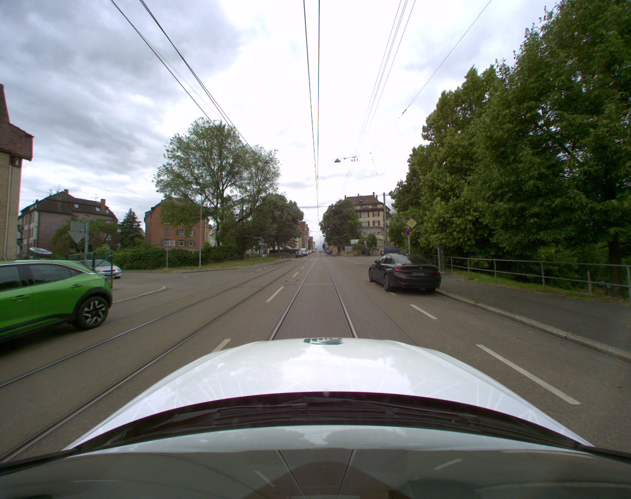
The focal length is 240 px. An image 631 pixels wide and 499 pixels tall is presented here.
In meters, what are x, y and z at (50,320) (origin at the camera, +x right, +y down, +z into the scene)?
(-4.86, 1.28, 4.25)

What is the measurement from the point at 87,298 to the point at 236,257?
27396 millimetres

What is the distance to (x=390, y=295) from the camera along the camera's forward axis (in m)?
8.02

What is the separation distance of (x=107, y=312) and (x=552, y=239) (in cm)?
1144

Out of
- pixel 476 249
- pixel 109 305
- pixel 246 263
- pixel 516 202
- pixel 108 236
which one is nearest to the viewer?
pixel 109 305

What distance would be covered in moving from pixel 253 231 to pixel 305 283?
2388cm

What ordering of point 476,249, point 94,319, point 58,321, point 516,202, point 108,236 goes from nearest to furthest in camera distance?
point 58,321
point 94,319
point 516,202
point 476,249
point 108,236

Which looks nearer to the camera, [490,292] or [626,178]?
[626,178]

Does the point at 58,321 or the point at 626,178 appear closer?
the point at 58,321

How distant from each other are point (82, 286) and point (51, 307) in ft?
2.16

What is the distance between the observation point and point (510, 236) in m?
6.97

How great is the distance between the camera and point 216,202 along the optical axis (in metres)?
33.6

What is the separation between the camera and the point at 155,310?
21.6 feet

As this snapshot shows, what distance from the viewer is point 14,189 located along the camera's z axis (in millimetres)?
16028

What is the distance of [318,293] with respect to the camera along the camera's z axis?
26.9 feet

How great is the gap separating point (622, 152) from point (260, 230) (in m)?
35.3

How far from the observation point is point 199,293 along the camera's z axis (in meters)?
9.07

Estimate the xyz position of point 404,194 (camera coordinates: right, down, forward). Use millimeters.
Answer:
(8296, -5154, 23018)

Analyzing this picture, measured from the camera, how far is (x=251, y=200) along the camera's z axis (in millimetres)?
29814

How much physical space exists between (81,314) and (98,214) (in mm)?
70679

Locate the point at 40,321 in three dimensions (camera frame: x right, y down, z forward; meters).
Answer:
(-4.84, 1.25, 4.08)

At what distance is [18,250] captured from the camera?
1612 centimetres
